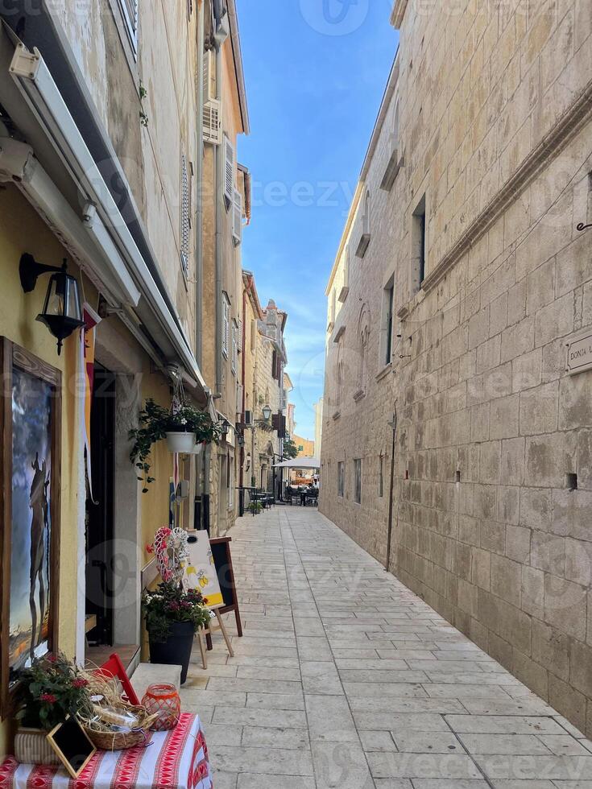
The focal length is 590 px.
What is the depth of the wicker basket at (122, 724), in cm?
249.4
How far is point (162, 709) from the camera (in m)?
2.852
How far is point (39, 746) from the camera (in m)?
2.350
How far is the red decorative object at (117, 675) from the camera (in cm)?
308.6
